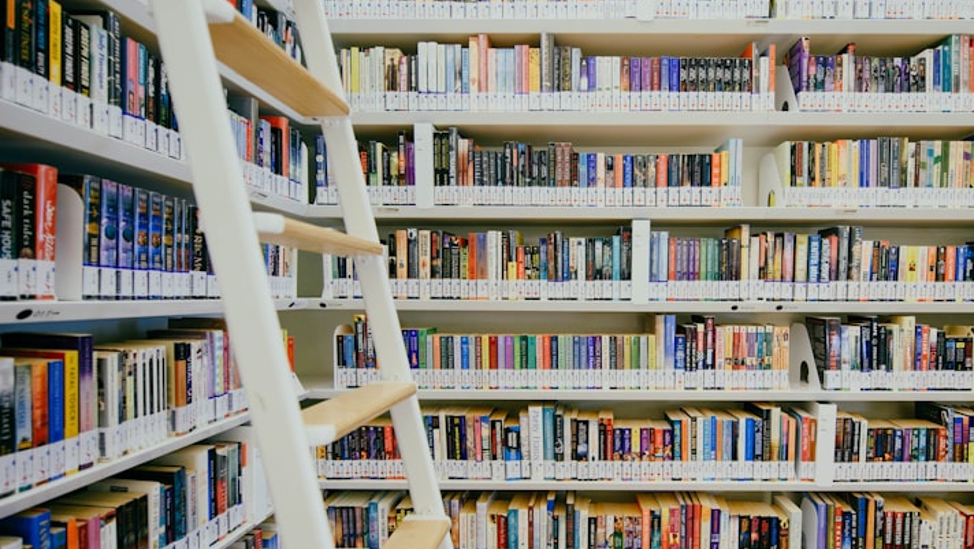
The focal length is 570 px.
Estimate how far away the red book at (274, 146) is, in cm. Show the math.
Endpoints: (275, 115), (273, 173)
Real size ~ 20.2 cm
Size in the image = sqrt((275 - 273)**2 + (173 - 115)**2) = 58 px
Distance = focal length * real size / size in the image = 570 * 20.2 / 58 = 198.5 cm
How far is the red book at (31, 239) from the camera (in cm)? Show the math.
Endpoints: (31, 163), (31, 297)
Real size ~ 25.8 cm
Size in the image = 297 - 163 = 134 px
Distance = focal length * real size / size in the image = 570 * 25.8 / 134 = 109.7 cm
